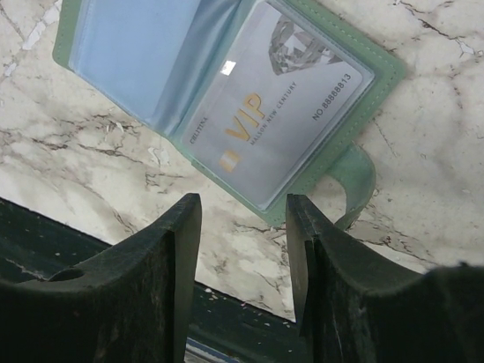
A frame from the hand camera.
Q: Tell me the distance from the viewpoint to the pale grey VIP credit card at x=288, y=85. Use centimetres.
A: 17.6 centimetres.
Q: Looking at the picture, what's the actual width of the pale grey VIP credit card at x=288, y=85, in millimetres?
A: 59 millimetres or so.
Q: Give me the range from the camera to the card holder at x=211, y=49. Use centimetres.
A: I'd say 17.6 centimetres.
